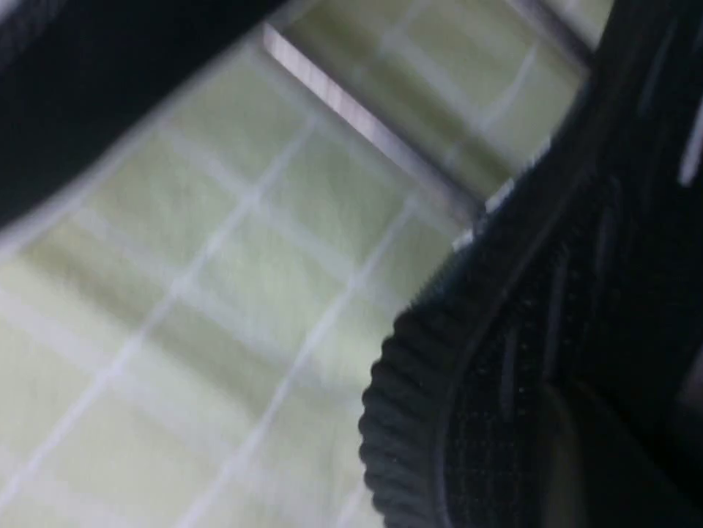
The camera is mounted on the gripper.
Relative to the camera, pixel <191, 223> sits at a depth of 8.6 inches.
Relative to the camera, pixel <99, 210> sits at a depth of 8.2 inches.
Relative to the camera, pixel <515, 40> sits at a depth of 10.3 inches.
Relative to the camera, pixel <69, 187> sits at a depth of 8.1 inches.
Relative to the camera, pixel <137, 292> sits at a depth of 8.3 inches.
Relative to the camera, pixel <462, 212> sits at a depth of 10.1 inches.
